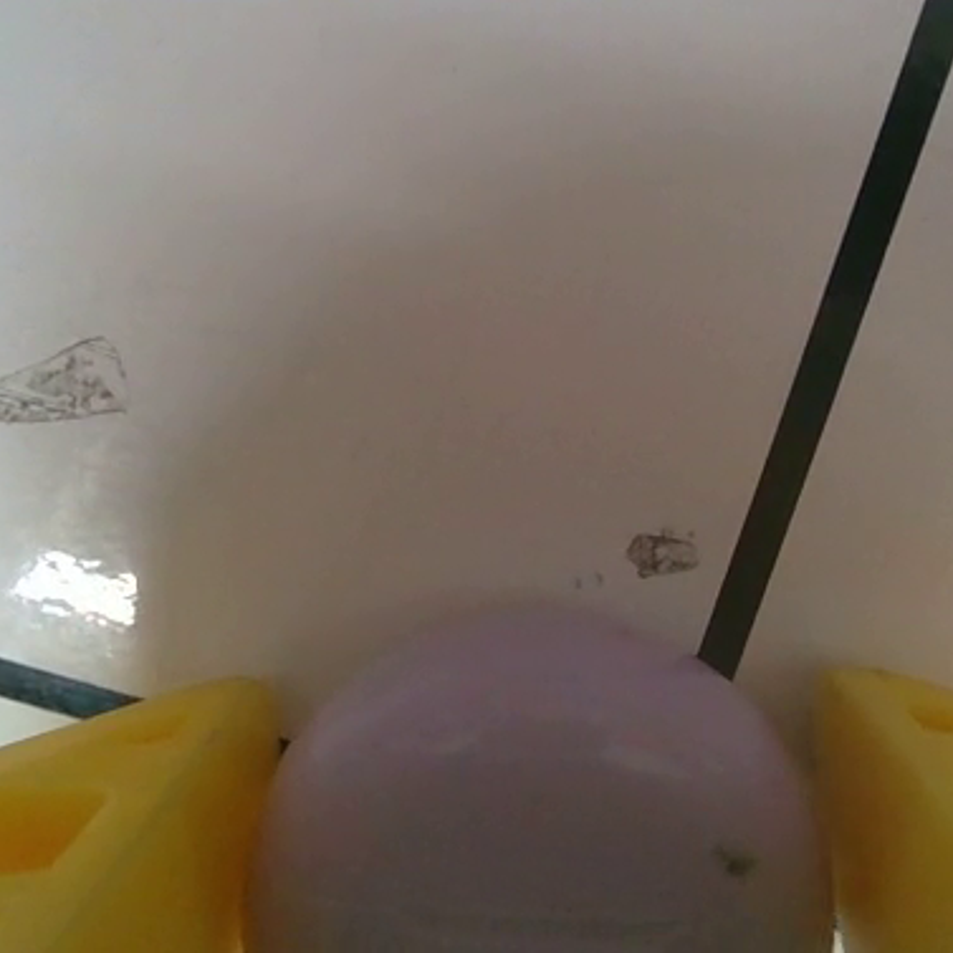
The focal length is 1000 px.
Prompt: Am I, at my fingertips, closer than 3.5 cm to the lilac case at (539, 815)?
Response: yep

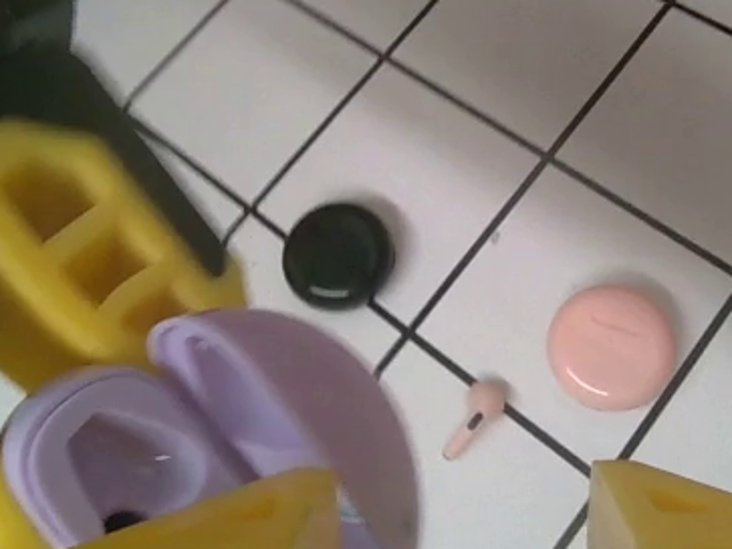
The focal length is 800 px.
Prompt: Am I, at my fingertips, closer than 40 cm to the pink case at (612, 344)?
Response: yep

